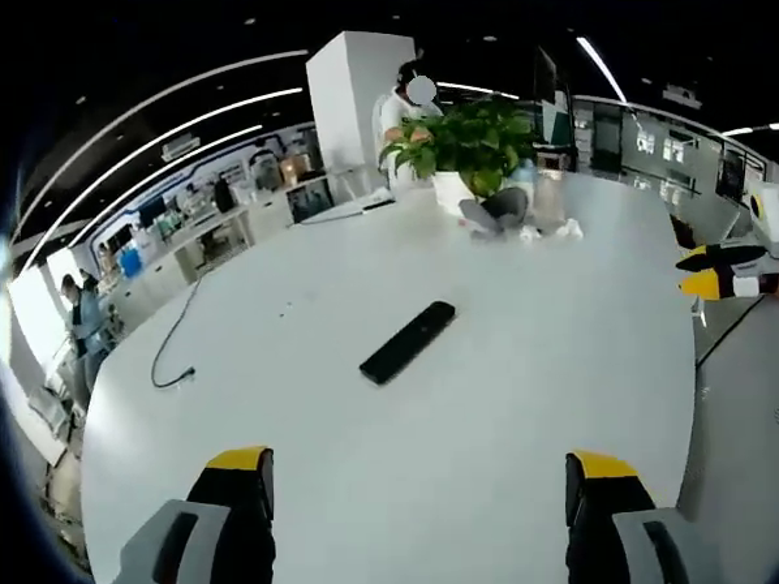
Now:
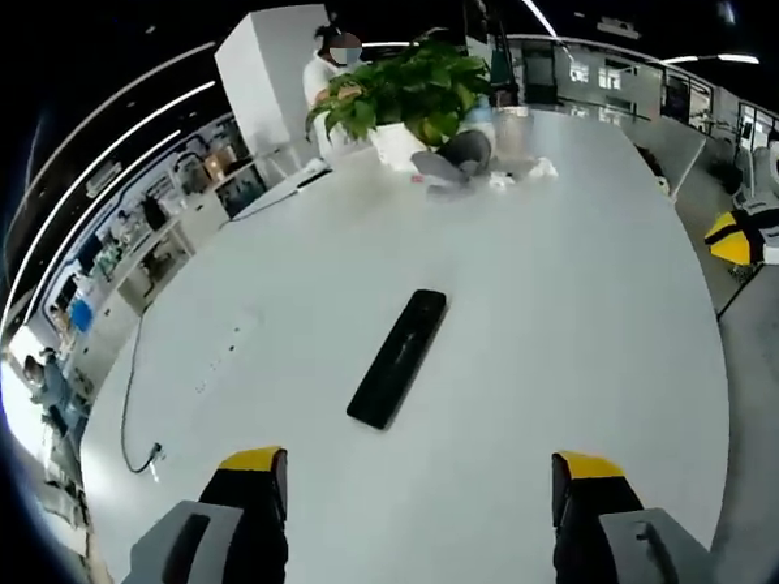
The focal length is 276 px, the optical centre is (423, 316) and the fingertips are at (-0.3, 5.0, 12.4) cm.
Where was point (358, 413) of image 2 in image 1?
[368, 369]
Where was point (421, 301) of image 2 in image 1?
[437, 308]
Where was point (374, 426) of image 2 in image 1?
[376, 381]
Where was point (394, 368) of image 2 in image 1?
[404, 345]
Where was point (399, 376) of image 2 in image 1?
[405, 351]
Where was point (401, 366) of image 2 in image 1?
[409, 345]
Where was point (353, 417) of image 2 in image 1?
[363, 371]
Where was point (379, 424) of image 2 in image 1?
[381, 379]
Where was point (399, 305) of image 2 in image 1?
[421, 309]
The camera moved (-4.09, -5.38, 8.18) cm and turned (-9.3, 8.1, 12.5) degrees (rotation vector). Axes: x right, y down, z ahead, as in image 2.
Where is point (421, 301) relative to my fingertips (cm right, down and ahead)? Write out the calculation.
Match in image 1: (437, 308)
Lens distortion: small
Corrected for the turn = (437, 308) rotated by (9.3, -8.1, -12.5) degrees = (391, 264)
Parallax in y = 264 − 301 = -37 px
Pixels from centre = 264 − 316 = -52 px
Depth = (focal length × move down − pixels from centre × move ahead) ÷ parallax = (276 × (-5.38) − (-52) × 8.18) ÷ (-37) = (-1484.88 − (-425.36)) ÷ (-37) = -1059.52 ÷ (-37) = 28.6 cm
Right of the camera = (x − centre x) × depth ÷ focal length = (421 − 423) × 28.6 ÷ 276 = -0.2 cm
Down from the camera = (y − centre y) × depth ÷ focal length = (301 − 316) × 28.6 ÷ 276 = -1.6 cm
Offset = (right, down, depth) − fingertips = (-0.2, -1.6, 28.6) − (-0.3, 5.0, 12.4) = (0.1, -6.6, 16.2) cm
Would closing now pinch that exact spot? no
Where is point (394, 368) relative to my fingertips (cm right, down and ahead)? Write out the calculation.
Match in image 1: (404, 345)
Lens distortion: small
Corrected for the turn = (404, 345) rotated by (9.3, -8.1, -12.5) degrees = (367, 308)
Parallax in y = 308 − 368 = -60 px
Pixels from centre = 308 − 316 = -8 px
Depth = (focal length × move down − pixels from centre × move ahead) ÷ parallax = (276 × (-5.38) − (-8) × 8.18) ÷ (-60) = (-1484.88 − (-65.44)) ÷ (-60) = -1419.44 ÷ (-60) = 23.7 cm
Right of the camera ≈ -2.6 cm
Down from the camera ≈ 4.5 cm
Offset = (right, down, depth) − fingertips = (-2.6, 4.5, 23.7) − (-0.3, 5.0, 12.4) = (-2.3, -0.5, 11.3) cm
Would closing now pinch that exact spot? no
